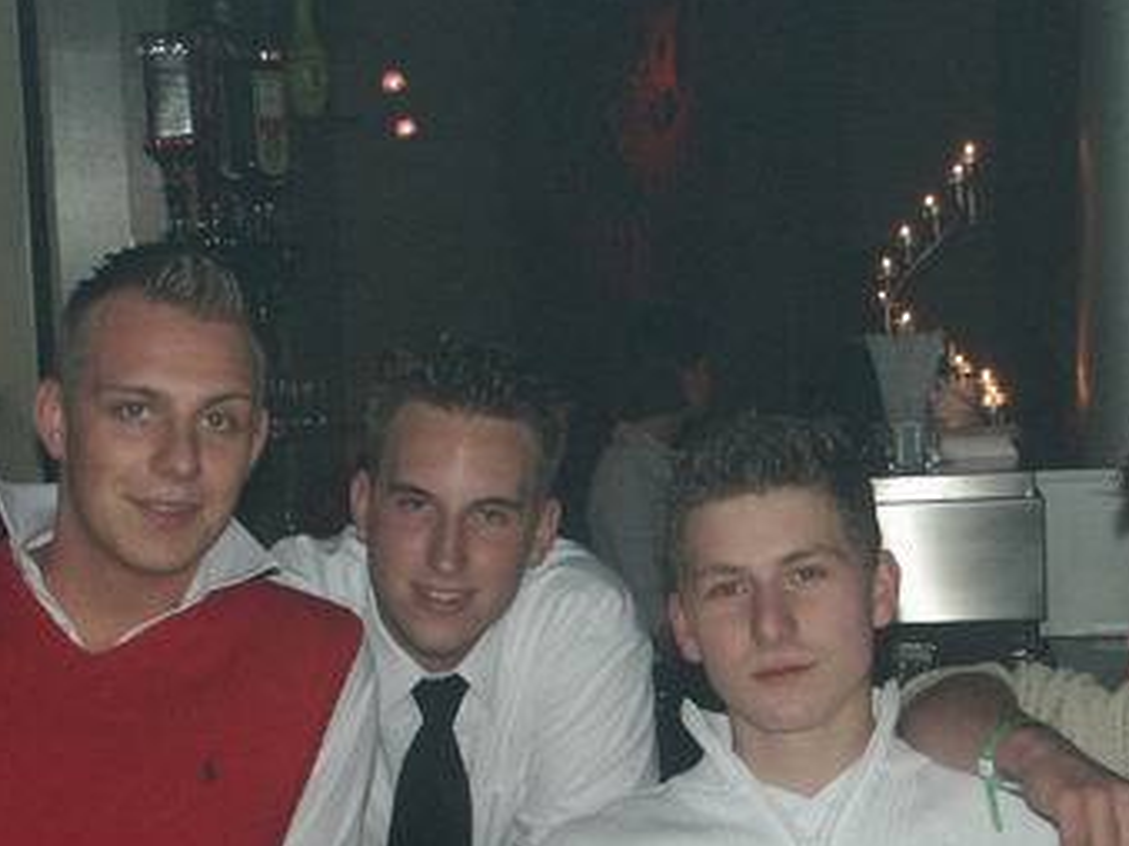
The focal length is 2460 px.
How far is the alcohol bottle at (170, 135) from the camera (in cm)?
390.0
